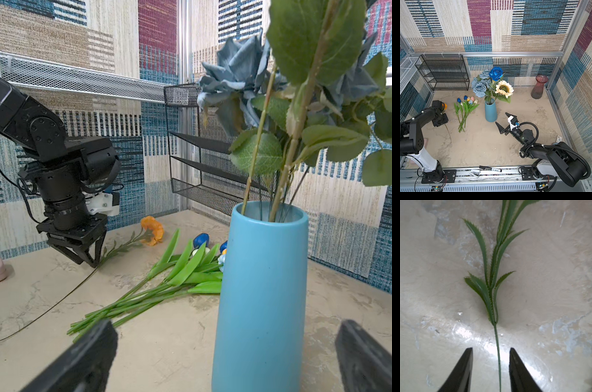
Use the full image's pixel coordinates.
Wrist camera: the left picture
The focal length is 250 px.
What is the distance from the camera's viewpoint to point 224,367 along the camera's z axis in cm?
24.7

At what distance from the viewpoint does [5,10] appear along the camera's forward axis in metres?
0.580

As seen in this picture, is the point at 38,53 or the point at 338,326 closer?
the point at 338,326

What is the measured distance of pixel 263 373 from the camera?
22.2cm

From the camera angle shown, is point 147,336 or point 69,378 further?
point 147,336

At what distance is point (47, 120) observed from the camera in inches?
14.87

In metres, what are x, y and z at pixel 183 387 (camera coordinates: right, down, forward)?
(-0.013, 0.217, 0.302)

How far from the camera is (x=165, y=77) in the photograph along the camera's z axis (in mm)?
833

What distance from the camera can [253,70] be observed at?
0.213 meters

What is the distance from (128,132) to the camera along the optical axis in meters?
0.795

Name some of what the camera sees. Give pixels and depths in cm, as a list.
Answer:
- orange marigold (153,229): 66.8 cm

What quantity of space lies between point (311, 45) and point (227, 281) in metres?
0.190

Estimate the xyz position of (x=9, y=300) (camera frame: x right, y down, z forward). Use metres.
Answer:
(-0.316, 0.169, 0.469)

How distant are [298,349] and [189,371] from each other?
157 millimetres

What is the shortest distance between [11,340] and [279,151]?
0.441 metres

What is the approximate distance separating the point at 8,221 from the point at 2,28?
402 mm

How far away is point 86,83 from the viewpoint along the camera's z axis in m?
0.658

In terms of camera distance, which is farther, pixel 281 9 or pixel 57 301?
pixel 57 301
